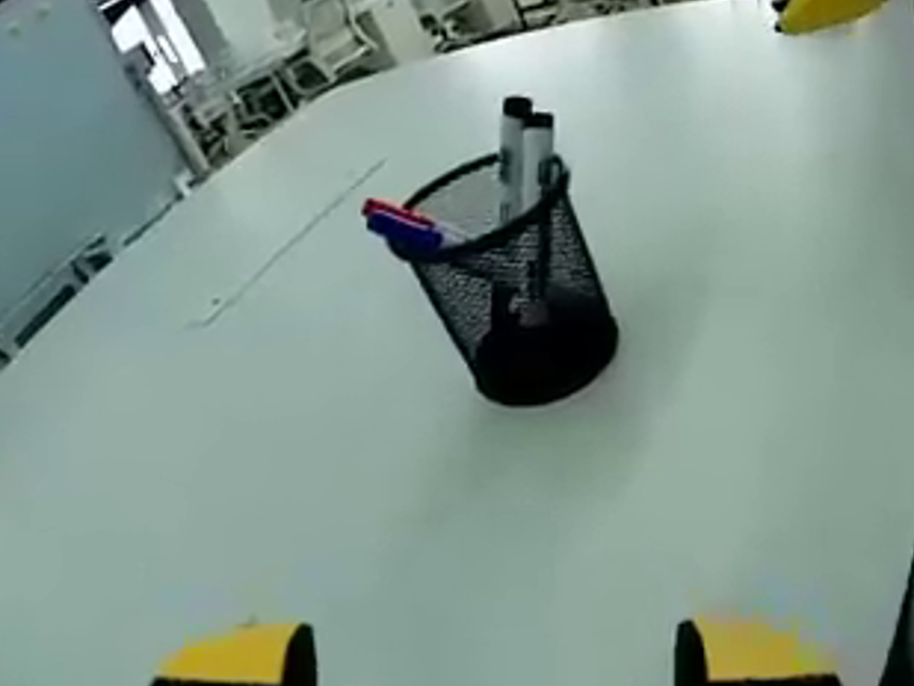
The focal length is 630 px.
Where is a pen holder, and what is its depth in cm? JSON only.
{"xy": [516, 294], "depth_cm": 27.1}
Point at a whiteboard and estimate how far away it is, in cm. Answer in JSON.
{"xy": [10, 152], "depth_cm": 97.6}
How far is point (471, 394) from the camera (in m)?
0.331
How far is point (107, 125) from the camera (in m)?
1.143
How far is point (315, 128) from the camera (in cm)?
102.1
